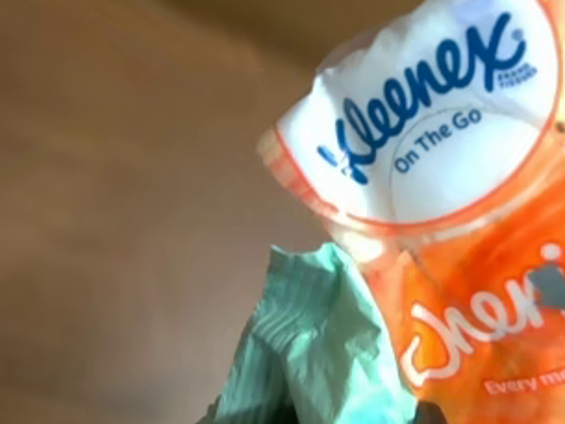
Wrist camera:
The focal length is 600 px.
[request] What is the depth value of the spot at pixel (84, 69)?
Options: 95.3 centimeters | 158.9 centimeters | 57.1 centimeters
[reply] 57.1 centimeters
[request] Estimate the distance that separates the spot at pixel (221, 145) and the spot at pixel (167, 310).
Options: 16.8 centimeters | 75.7 centimeters | 35.7 centimeters | 7.9 centimeters
[reply] 16.8 centimeters
[request] Is the separation between the spot at pixel (212, 84) and the camera under 34 centimeters?
Options: Yes | No
[reply] No
[request] Can you tell how far the spot at pixel (221, 145) is from the camera?
Options: 92.6 centimeters | 59.1 centimeters | 37.7 centimeters
[reply] 59.1 centimeters
[request] Find the distance between the spot at pixel (84, 69) and the spot at pixel (212, 84).
Options: 11.9 centimeters | 20.1 centimeters | 7.0 centimeters
[reply] 11.9 centimeters
[request] How far away from the viewer does the spot at pixel (15, 252) sit?
Options: 12.2 centimeters | 50.2 centimeters | 24.8 centimeters | 6.0 centimeters
[reply] 50.2 centimeters
